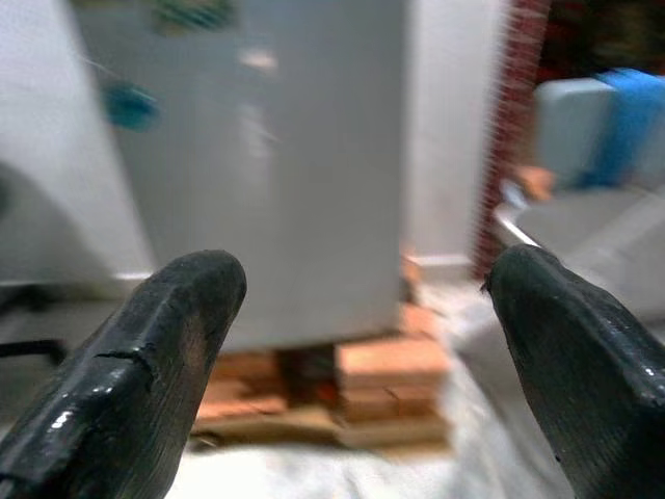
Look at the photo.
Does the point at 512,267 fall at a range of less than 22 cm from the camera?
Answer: yes
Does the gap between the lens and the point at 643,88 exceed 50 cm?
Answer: yes
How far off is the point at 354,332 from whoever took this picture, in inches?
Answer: 33.1 in
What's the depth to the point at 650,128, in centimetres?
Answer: 82.8 cm
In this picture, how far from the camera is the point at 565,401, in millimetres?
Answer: 73 mm
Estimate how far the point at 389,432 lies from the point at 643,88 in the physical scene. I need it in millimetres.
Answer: 841 mm
